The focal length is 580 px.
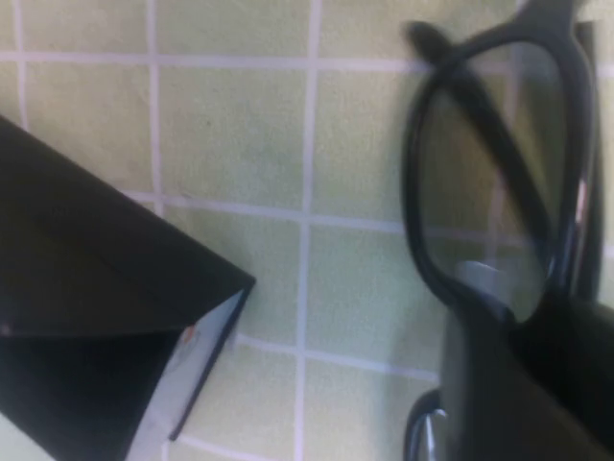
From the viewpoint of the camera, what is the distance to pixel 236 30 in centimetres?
16.8

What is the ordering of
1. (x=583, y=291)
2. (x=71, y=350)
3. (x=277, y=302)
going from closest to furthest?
(x=583, y=291)
(x=71, y=350)
(x=277, y=302)

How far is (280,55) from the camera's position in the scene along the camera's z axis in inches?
6.47

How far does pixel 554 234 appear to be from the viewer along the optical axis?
13.9 centimetres

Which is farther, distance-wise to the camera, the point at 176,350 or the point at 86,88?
the point at 86,88

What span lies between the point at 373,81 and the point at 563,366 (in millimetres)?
85

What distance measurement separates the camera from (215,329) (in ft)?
0.558

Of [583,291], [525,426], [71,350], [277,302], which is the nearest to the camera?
[525,426]

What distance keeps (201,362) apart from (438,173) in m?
0.090

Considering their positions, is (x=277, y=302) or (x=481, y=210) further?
(x=277, y=302)

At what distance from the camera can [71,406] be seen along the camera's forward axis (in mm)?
164

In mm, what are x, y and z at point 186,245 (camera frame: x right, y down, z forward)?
(-36, 1, 179)

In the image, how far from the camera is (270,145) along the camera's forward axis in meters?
0.171

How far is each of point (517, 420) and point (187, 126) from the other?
5.34 inches

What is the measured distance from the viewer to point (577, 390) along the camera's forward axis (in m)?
0.109

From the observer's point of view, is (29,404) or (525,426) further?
(29,404)

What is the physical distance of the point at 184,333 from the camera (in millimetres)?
147

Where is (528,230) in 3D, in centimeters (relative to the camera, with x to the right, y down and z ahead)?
(5.5, -0.3, 14.6)

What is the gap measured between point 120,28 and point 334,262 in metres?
0.097

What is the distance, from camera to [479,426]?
7.3cm

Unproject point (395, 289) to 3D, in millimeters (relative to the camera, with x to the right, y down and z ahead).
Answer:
(26, 13, 166)

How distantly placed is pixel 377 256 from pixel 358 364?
0.113 feet

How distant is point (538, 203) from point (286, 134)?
0.071 metres
